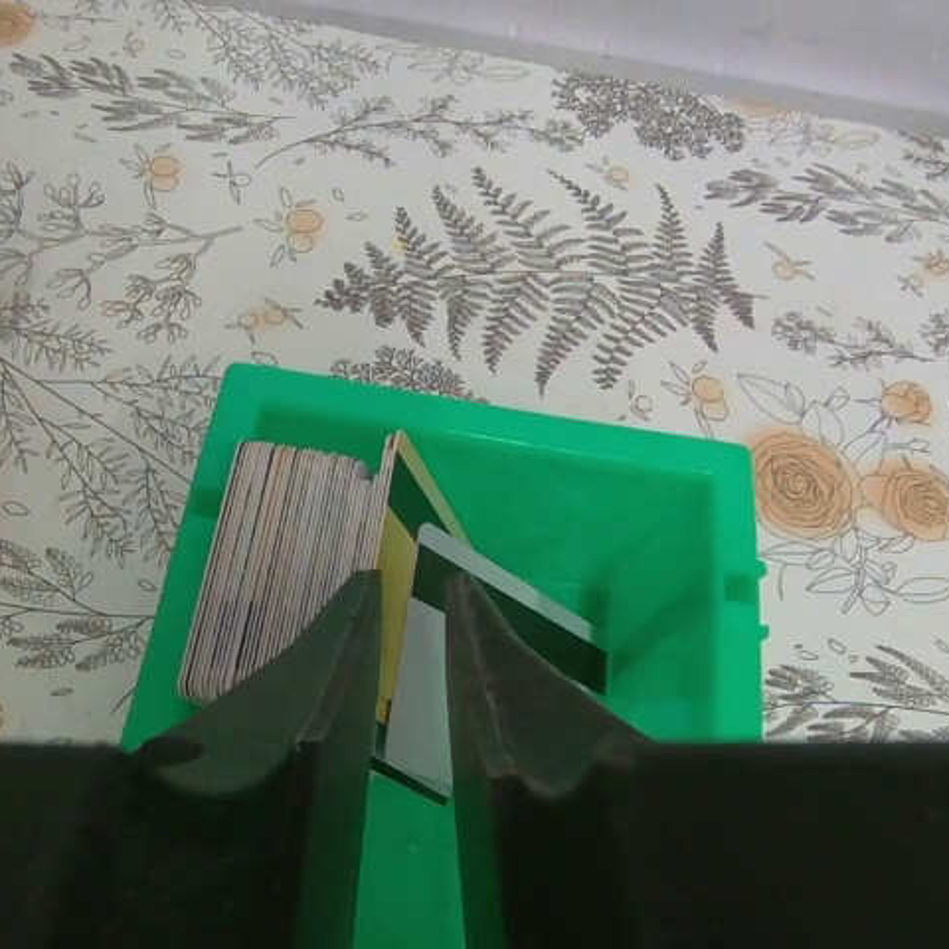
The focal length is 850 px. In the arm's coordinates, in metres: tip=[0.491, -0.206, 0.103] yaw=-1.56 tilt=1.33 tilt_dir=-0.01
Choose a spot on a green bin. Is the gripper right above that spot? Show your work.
Green bin: pixel (605, 509)
Spot straight below the gripper: (402, 638)
Offset right in the picture ≈ 0.048 m
Offset up in the picture ≈ 0.034 m
Picture right, in the arm's axes = (cos(yaw), sin(yaw)) = (cos(-1.56), sin(-1.56)) = (0.011, -1.000)
Picture up, in the arm's axes = (-sin(yaw), cos(yaw)) = (1.000, 0.011)
Move = offset right × picture right + offset up × picture up = 0.048 × (0.011, -1.000) + 0.034 × (1.000, 0.011) = (0.035, -0.048) m
Goal = tip + move = (0.491, -0.206) + (0.035, -0.048) = (0.526, -0.254) m
Distance to move = √(0.035² + (-0.048)²) = 0.059 m
Lined up (within 0.02 m)? 0.059 ≥ 0.02, so no
